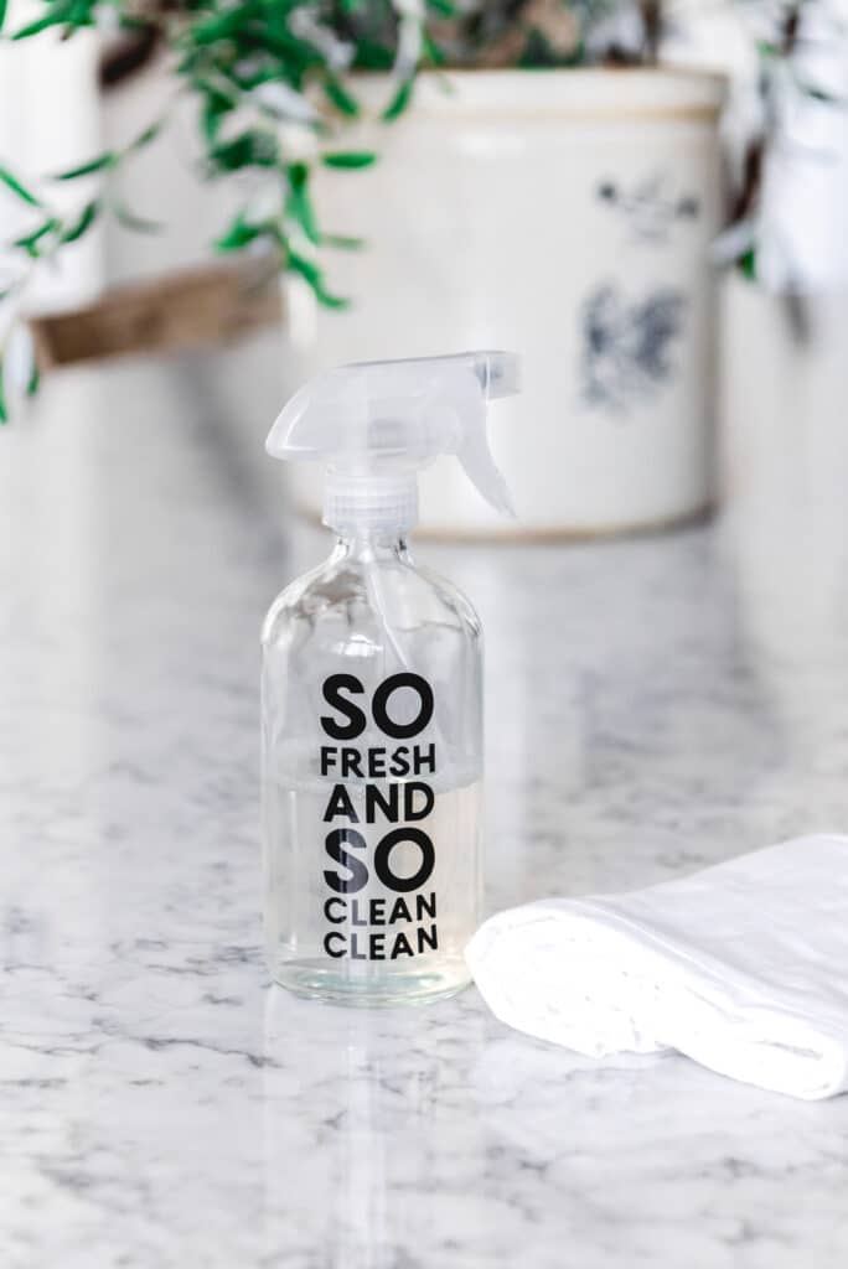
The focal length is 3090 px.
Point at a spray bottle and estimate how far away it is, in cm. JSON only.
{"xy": [375, 692], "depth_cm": 105.6}
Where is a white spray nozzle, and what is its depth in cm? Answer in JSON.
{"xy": [394, 430], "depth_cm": 103.5}
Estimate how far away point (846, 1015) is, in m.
1.005
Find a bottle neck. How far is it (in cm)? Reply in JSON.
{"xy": [372, 545], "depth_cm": 107.1}
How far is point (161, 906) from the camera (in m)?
1.177
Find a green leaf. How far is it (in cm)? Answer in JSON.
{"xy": [301, 201], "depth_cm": 153.1}
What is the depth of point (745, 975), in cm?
102.1
